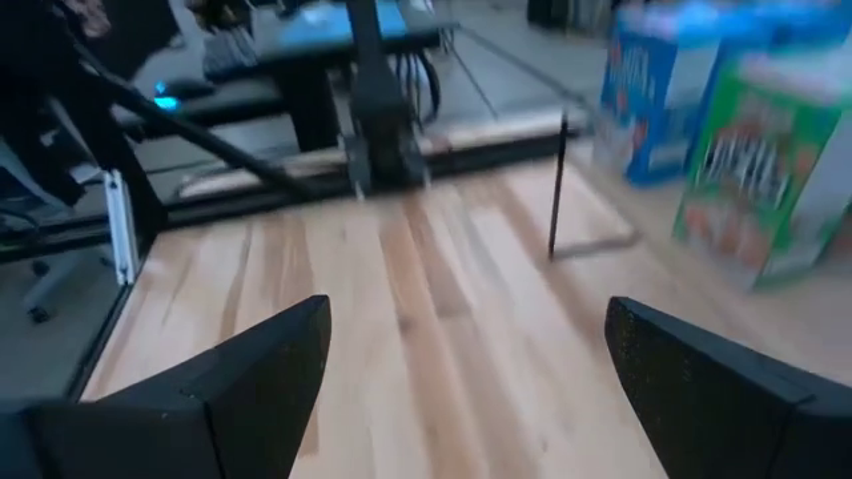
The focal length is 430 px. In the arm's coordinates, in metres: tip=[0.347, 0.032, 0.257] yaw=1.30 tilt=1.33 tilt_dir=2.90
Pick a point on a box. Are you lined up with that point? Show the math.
Box: at (767, 194)
Going straight down, the gripper lands: below the picture
Error right in the picture ≈ 0.169 m
Error up in the picture ≈ 0.130 m
Picture right, in the arm's axes = (cos(yaw), sin(yaw)) = (cos(1.30), sin(1.30)) = (0.267, 0.964)
Picture up, in the arm's axes = (-sin(yaw), cos(yaw)) = (-0.964, 0.267)
Move = error right · picture right + error up · picture up = 0.169 · (0.267, 0.964) + 0.130 · (-0.964, 0.267) = (-0.080, 0.198) m
Goal = tip + move = (0.347, 0.032) + (-0.080, 0.198) = (0.267, 0.230) m
Length of the move = √((-0.080)² + 0.198²) = 0.214 m
Lined up (within 0.02 m)? 0.214 ≥ 0.02, so no
